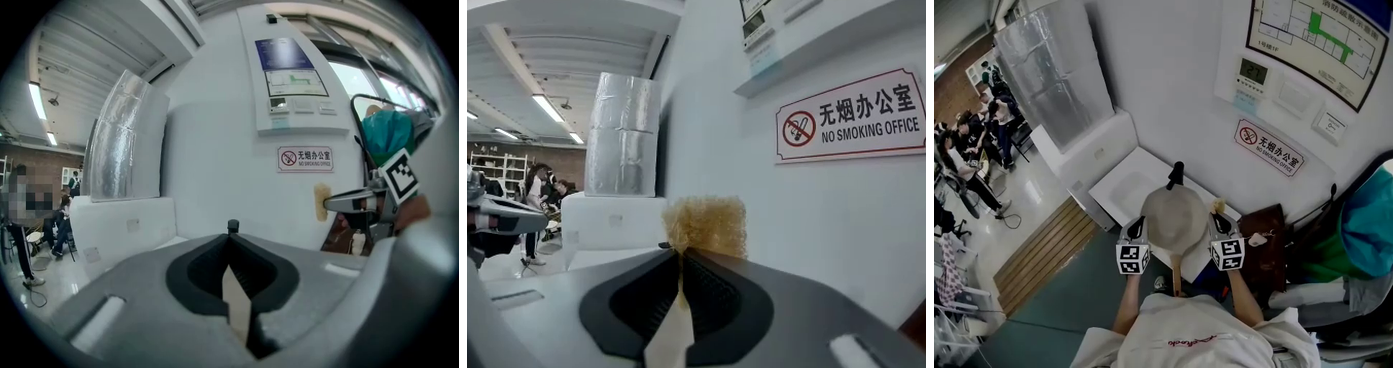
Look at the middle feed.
What is the depth value of the yellow sponge seen at x=707, y=226? Round it. Answer in a sentence.
That's 12cm.
What is the depth value of the surface at x=710, y=80? Round it. Answer in a sentence.
That's 49cm.
What is the depth value of the surface at x=645, y=126? Round it. Answer in a sentence.
That's 76cm.
What is the depth value of the surface at x=792, y=136? Round it. Answer in a sentence.
That's 26cm.
What is the depth value of the surface at x=629, y=125? Round it. Answer in a sentence.
That's 72cm.
What is the depth value of the surface at x=643, y=173? Round it. Answer in a sentence.
That's 76cm.
Could you estimate how much farther the surface at x=572, y=215 is from the camera than the surface at x=726, y=163? Round it. Answer in a sentence.
That's about 14cm.
I'd like to know the distance between the yellow sponge seen at x=707, y=226 and the surface at x=629, y=125. Round it. Tell me briefly.
Around 78cm.
